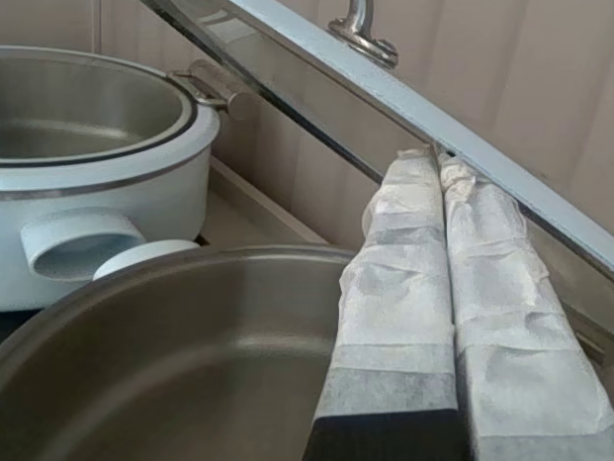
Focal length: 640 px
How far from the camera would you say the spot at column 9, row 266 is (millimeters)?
approx. 501 millimeters
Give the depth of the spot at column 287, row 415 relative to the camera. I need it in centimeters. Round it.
approx. 43 centimeters
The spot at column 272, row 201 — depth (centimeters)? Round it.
approx. 70 centimeters
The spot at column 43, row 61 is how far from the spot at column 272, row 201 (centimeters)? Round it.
approx. 29 centimeters
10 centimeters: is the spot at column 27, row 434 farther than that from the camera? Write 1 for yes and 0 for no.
1
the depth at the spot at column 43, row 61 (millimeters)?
approx. 718 millimeters
